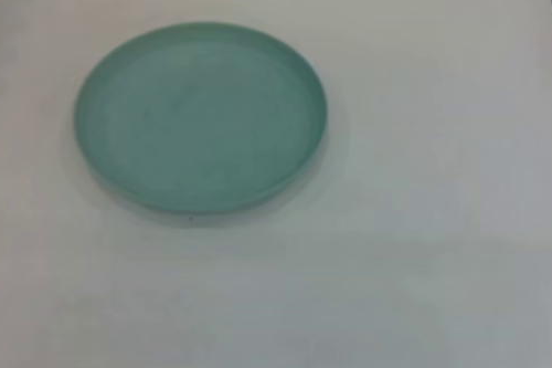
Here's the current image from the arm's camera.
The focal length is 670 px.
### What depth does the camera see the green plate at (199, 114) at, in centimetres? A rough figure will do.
About 56 centimetres from the camera.

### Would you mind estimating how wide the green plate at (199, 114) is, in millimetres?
Somewhere near 202 millimetres.

